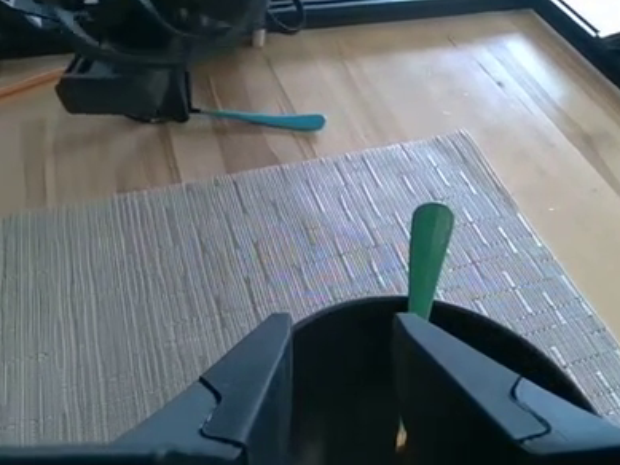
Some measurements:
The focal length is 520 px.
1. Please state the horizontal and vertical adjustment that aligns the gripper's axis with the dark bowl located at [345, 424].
Move 1.0cm right and 9.8cm down.
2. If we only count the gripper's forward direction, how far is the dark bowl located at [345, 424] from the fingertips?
9.1cm in the pointing direction.
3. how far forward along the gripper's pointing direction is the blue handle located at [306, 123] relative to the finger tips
31.6cm forward.
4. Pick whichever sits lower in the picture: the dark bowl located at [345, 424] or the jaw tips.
The dark bowl located at [345, 424] is lower in the picture.
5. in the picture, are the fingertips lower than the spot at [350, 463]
No.
